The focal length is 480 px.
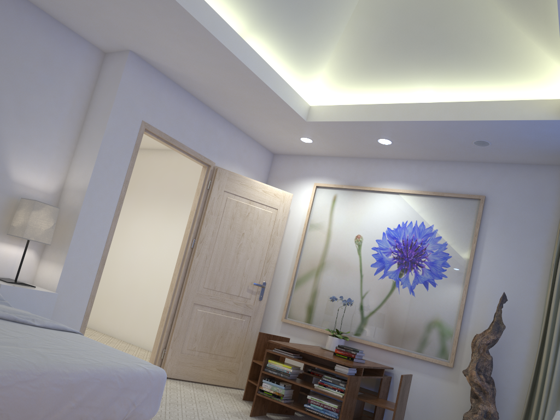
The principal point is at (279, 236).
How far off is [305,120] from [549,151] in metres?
1.95

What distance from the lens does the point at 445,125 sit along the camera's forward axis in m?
3.68

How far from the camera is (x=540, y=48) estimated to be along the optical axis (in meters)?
3.17

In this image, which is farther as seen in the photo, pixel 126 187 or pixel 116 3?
pixel 126 187

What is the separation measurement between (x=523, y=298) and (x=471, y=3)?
2210 mm

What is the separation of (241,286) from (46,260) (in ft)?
5.87

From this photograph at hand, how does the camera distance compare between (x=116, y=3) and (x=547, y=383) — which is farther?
(x=547, y=383)

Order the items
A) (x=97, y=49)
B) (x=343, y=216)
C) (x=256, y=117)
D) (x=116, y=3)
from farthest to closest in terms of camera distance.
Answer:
1. (x=343, y=216)
2. (x=256, y=117)
3. (x=97, y=49)
4. (x=116, y=3)

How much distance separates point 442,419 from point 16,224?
3.52 meters

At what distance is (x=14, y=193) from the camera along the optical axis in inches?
135

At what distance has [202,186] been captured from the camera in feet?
15.1

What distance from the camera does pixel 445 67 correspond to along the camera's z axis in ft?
11.7

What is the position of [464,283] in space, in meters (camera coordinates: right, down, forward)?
(1.54, 0.40, 4.04)

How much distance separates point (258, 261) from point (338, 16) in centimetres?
234

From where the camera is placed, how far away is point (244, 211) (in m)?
4.75

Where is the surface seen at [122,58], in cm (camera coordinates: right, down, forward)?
(-122, -137, 375)

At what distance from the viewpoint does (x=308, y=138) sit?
467 centimetres

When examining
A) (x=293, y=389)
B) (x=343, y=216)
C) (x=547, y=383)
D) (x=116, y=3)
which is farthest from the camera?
(x=343, y=216)

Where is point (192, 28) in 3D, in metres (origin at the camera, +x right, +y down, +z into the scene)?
(-0.57, -1.36, 3.18)

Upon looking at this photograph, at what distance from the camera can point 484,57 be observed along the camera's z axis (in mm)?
3385

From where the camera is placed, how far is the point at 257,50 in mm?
3734

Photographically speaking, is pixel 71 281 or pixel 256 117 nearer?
pixel 71 281

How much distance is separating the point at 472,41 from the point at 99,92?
110 inches
